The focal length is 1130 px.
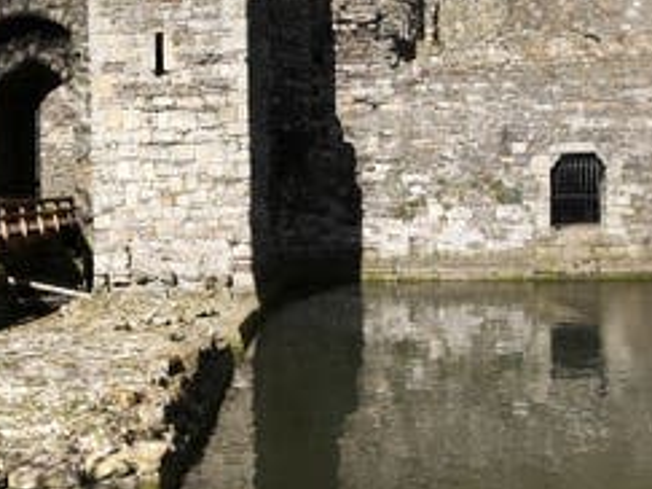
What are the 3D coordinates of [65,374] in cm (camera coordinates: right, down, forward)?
(-218, 109, 939)

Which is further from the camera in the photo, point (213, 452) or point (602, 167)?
point (602, 167)

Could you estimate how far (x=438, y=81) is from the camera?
18977 mm

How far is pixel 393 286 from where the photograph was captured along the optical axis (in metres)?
18.6

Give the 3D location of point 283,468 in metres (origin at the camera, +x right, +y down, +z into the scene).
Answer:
(-0.33, 1.66, 8.46)

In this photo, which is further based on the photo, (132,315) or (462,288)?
(462,288)

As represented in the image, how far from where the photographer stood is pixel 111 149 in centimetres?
1481

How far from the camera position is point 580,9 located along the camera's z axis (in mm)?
22329

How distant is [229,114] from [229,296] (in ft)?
7.84

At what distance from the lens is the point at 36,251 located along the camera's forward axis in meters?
17.9

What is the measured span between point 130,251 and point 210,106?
2.19 metres

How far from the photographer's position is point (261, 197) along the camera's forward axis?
53.0ft

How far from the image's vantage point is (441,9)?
25.9 meters

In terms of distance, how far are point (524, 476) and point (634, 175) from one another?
11.7 metres

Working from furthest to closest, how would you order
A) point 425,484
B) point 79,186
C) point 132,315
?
point 79,186 → point 132,315 → point 425,484

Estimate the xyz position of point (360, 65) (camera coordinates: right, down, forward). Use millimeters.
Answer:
(575, -3008, 18993)

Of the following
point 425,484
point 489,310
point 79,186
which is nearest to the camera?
point 425,484

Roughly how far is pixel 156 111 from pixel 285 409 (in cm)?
588

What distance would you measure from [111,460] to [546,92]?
1330 cm

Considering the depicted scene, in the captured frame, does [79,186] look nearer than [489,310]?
No

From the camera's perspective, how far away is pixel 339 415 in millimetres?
10086

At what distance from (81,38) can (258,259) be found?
5423mm

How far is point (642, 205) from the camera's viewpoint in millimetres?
18922
